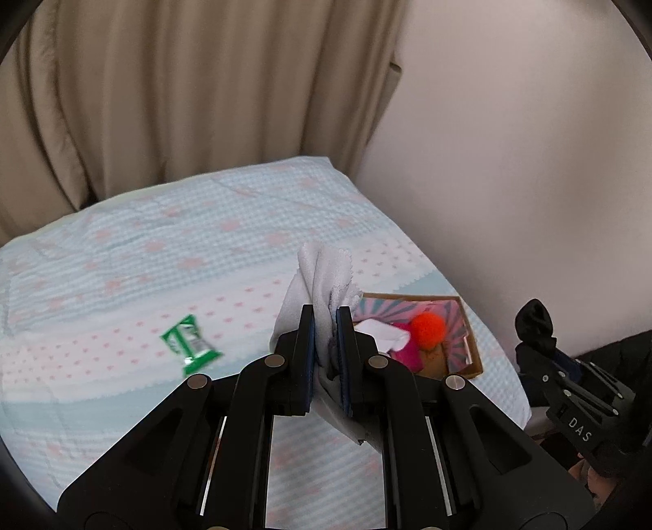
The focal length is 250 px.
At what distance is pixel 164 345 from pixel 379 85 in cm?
93.6

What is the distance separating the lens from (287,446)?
0.939 feet

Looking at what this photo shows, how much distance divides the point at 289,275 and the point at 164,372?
1.062ft

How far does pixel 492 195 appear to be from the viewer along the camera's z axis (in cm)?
54.5

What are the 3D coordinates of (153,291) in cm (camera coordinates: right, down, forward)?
(-35.9, 7.9, 43.2)

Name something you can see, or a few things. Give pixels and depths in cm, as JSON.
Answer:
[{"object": "orange pom-pom", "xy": [427, 328], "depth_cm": 43.3}, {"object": "green snack packet", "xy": [190, 345], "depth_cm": 37.7}, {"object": "pale grey cloth", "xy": [322, 273], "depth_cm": 12.5}, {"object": "white wall", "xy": [509, 143], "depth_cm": 45.2}, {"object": "box", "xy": [475, 355], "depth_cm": 36.8}, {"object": "pink cloth", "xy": [408, 355], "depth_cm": 40.5}]

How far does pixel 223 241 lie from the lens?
0.559 meters

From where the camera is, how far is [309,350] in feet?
0.283

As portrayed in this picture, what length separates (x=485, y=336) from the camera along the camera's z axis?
472 millimetres

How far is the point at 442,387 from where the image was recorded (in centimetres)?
6.3

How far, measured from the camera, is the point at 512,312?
0.555 metres

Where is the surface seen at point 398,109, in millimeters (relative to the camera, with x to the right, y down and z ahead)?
(242, -481, 719)

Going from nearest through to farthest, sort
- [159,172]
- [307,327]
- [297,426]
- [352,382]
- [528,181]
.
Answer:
[352,382] < [307,327] < [297,426] < [528,181] < [159,172]

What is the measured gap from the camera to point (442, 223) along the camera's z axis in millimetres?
718

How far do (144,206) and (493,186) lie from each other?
920mm

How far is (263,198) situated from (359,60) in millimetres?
575

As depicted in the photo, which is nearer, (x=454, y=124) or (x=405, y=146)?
(x=454, y=124)

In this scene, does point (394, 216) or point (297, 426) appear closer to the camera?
point (297, 426)
